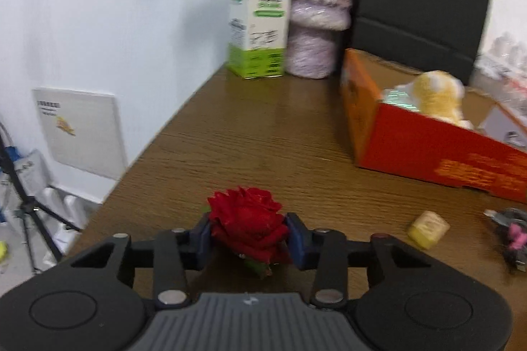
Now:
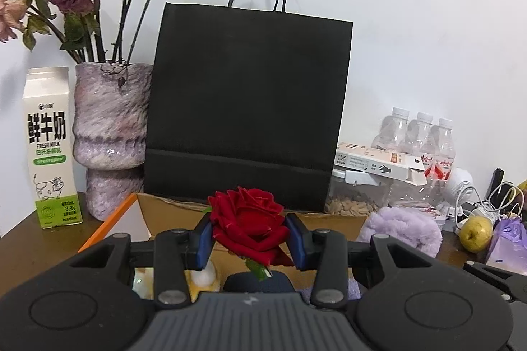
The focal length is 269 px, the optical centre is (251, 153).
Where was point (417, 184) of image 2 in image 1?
[523, 86]
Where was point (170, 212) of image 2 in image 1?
[375, 68]
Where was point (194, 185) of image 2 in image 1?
[391, 51]
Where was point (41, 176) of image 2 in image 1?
[257, 27]
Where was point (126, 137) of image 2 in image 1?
[341, 5]
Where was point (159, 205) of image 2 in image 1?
[368, 62]
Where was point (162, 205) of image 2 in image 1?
[370, 63]
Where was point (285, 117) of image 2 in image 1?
[454, 16]
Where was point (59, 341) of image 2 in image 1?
on the gripper
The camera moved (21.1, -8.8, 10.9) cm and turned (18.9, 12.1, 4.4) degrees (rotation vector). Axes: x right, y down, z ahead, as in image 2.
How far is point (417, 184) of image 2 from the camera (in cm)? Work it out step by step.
Match in image 1: (523, 86)
Lens distortion: too large to triangulate
Depth ≈ 31.8 cm
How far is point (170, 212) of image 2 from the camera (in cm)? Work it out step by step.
Match in image 1: (375, 68)
Lens distortion: too large to triangulate
Depth ≈ 33.2 cm
